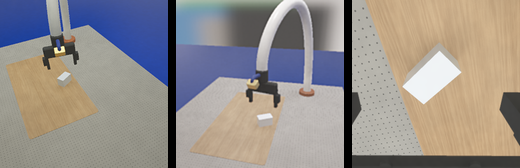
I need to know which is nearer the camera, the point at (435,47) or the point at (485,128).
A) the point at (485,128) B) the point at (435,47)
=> B
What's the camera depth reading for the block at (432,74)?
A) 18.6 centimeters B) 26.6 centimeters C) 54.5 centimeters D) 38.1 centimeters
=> A
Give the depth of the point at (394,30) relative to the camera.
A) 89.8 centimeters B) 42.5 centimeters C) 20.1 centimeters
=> C
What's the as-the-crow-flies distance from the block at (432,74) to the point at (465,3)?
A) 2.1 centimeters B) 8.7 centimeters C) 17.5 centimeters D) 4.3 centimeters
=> B
